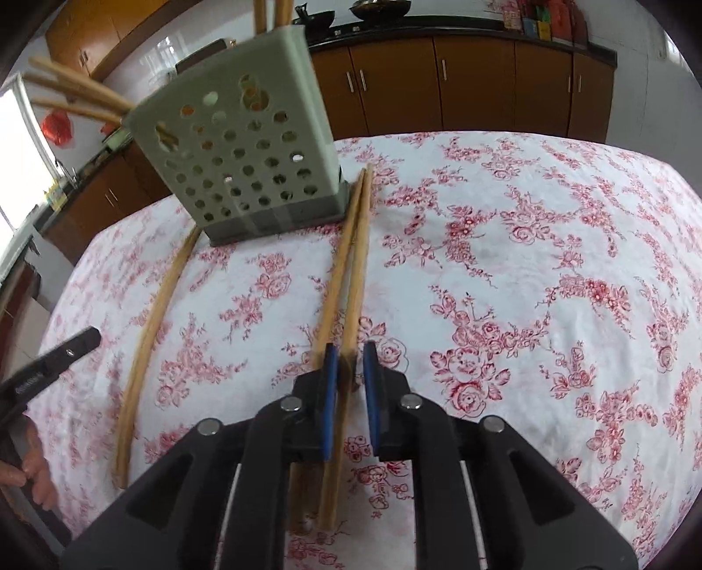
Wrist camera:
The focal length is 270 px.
The camera sees point (343, 412) at a depth of 11.5 cm.
The camera is separated from point (530, 209) by 16.8 cm.
The Euclidean distance from point (327, 286) to point (530, 209) measures 16.3 cm.
Seen from the camera, point (423, 89) lies at a depth of 97.8 cm.
